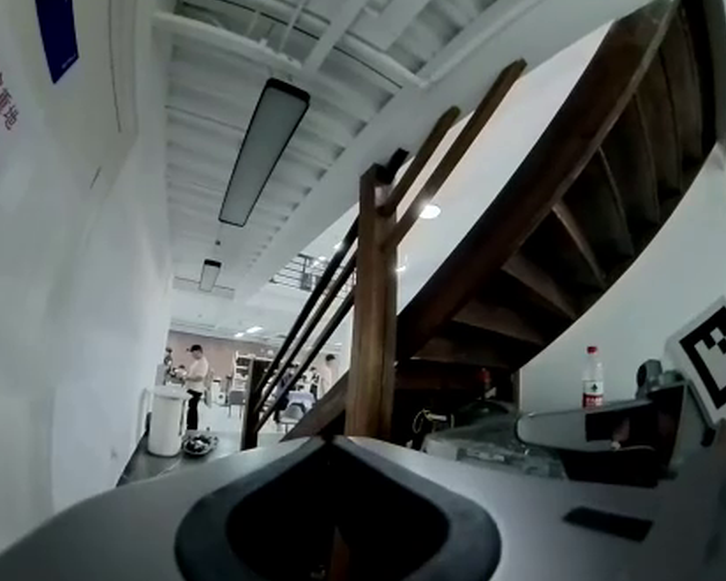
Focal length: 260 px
Where along the depth axis is point 106,208, counting from the camera?
[A] 0.79 m
[B] 1.25 m
Answer:
A
Depth estimate for point 150,280, please.
[A] 0.44 m
[B] 0.21 m
[C] 0.95 m
[D] 2.04 m
Answer:
D
Out of point 229,252 and point 319,97, which is closer in?
[A] point 229,252
[B] point 319,97
Answer:
B
camera to point 325,145 distance pls
[A] 3.46 m
[B] 0.74 m
[C] 7.48 m
[D] 1.60 m
Answer:
D
Point 325,111 — depth?
[A] 0.81 m
[B] 1.36 m
[C] 2.30 m
Answer:
B
